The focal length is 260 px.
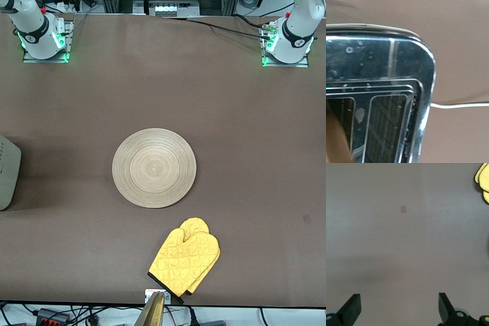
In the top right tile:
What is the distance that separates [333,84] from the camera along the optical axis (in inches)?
7.88

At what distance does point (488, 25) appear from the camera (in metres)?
0.514

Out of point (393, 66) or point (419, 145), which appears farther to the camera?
point (419, 145)

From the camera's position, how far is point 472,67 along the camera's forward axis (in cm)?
53.4

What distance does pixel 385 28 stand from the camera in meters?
0.218

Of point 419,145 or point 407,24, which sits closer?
point 419,145

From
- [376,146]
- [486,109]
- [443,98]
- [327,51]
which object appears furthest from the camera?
[486,109]

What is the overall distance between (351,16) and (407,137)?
0.672 feet

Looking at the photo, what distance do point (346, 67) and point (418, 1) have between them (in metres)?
0.257

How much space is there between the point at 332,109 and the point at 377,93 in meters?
0.046

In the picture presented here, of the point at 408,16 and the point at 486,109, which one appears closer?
the point at 408,16

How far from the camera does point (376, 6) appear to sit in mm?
390

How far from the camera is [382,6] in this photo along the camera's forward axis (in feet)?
1.293

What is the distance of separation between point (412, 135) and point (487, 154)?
0.479 m

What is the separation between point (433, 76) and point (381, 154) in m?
0.119

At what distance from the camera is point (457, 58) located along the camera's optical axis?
506mm

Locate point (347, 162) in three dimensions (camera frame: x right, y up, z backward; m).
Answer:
(-0.046, -0.062, -0.187)

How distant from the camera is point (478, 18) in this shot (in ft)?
1.626

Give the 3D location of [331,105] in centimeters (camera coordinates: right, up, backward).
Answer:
(-7.0, -2.2, -22.7)

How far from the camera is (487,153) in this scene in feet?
2.228

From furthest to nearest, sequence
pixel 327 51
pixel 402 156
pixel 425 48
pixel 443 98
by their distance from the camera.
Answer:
1. pixel 443 98
2. pixel 402 156
3. pixel 425 48
4. pixel 327 51

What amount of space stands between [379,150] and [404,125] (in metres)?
0.064

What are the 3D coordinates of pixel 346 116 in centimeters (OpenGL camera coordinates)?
(-5.5, -3.2, -22.7)
